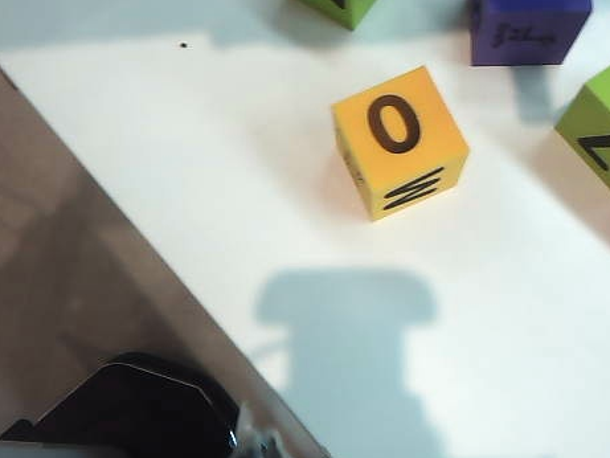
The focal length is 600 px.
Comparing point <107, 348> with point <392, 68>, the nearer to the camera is point <392, 68>.
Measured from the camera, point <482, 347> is 30.0 cm away.
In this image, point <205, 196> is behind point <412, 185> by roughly 4.6 cm.
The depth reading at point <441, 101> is 28.2 cm.
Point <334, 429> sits 29.8 cm from the camera.
